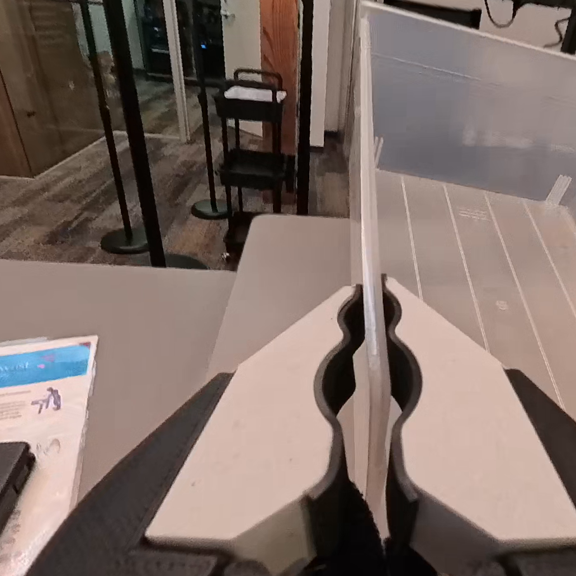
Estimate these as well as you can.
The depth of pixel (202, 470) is 7 centimeters.
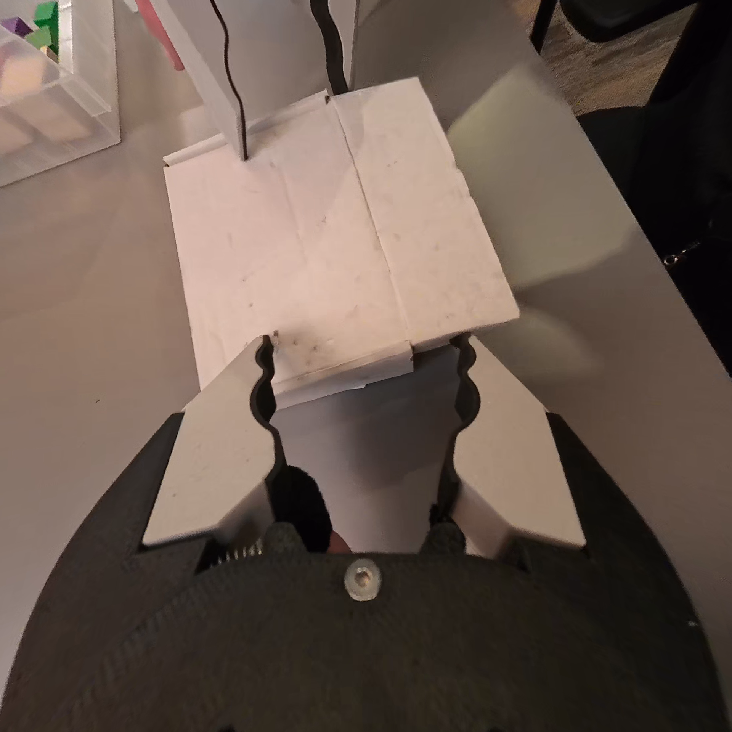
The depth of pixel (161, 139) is 26 centimeters.
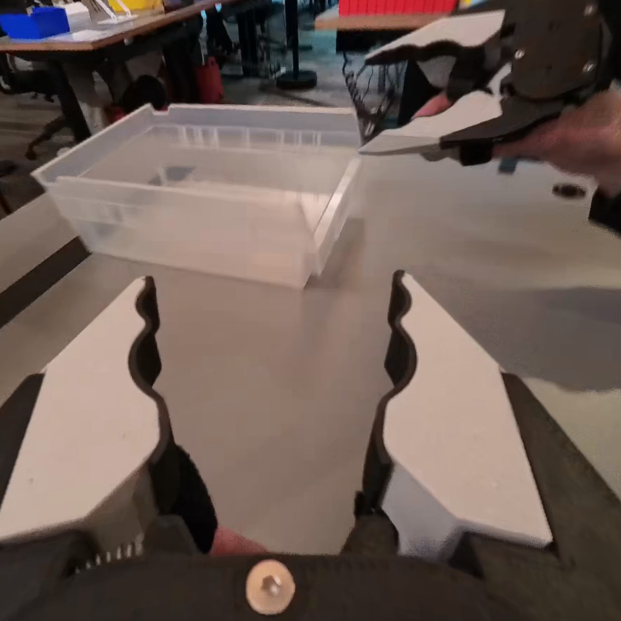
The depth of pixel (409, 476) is 7 centimeters.
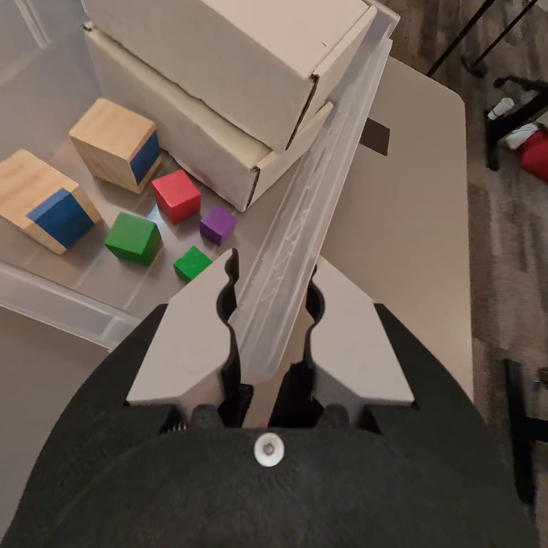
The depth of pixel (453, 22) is 224 centimeters.
